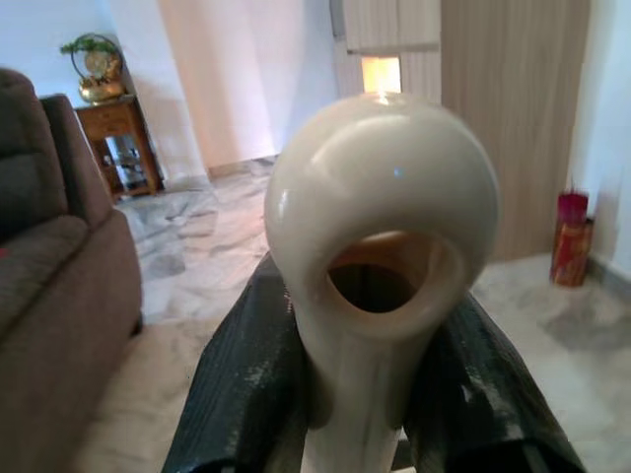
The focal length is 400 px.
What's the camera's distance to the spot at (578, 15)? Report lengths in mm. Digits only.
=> 1132
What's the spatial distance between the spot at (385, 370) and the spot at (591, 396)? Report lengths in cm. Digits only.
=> 114.7
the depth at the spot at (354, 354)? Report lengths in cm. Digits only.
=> 6.0
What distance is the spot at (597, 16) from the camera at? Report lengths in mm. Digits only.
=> 1122
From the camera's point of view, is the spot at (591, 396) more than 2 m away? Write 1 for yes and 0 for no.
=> 0
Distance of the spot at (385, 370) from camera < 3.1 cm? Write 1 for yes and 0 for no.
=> 0
